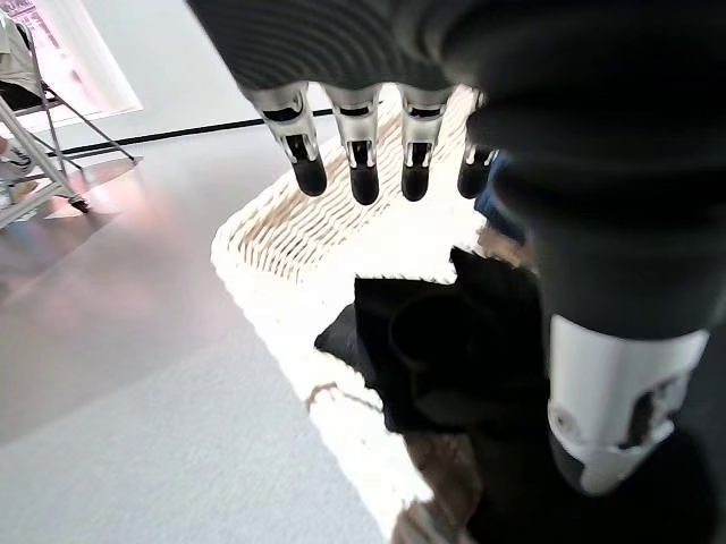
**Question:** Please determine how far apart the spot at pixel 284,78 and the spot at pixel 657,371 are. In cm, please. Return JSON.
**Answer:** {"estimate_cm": 9.5}

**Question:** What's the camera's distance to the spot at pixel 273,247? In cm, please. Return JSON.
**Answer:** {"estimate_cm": 28.5}

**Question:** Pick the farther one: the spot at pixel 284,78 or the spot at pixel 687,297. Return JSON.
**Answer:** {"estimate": "spot at pixel 284,78"}

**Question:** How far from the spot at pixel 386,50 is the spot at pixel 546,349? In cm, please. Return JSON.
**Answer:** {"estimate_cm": 6.8}

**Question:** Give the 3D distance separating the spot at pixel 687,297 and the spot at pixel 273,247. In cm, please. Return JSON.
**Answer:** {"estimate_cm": 26.5}

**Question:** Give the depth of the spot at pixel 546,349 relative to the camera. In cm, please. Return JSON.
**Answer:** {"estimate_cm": 7.6}

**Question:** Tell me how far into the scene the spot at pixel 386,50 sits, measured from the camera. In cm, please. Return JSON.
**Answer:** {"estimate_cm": 6.7}

